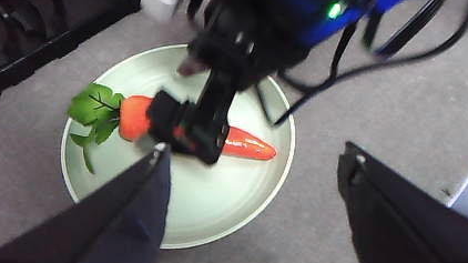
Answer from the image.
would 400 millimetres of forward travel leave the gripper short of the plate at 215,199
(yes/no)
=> No.
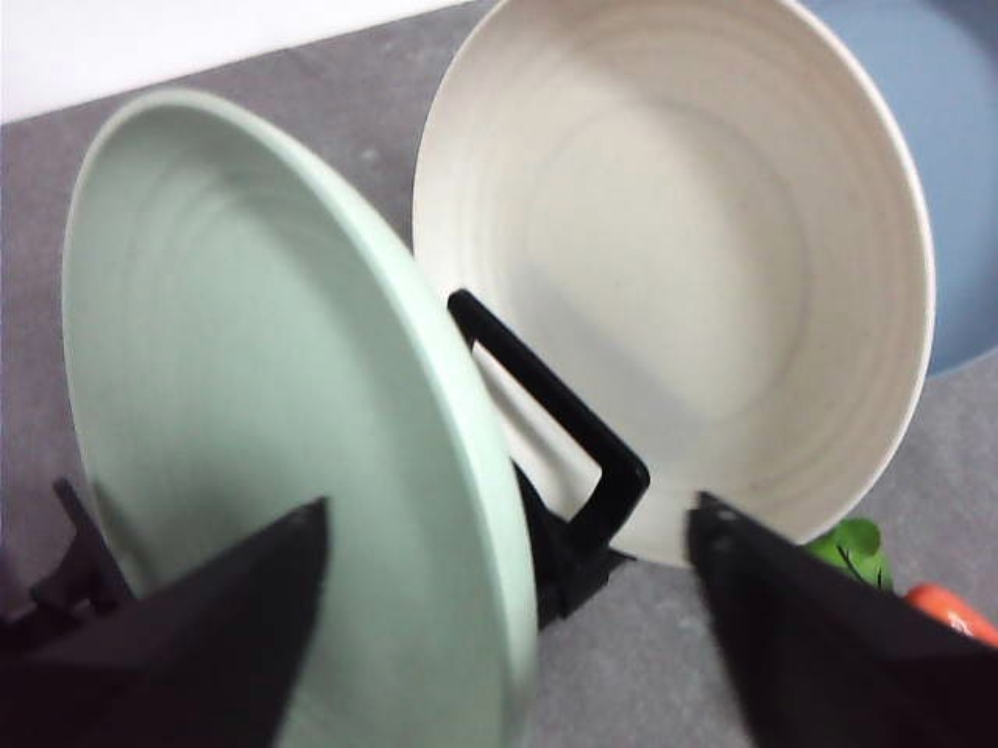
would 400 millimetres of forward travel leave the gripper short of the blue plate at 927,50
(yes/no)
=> No.
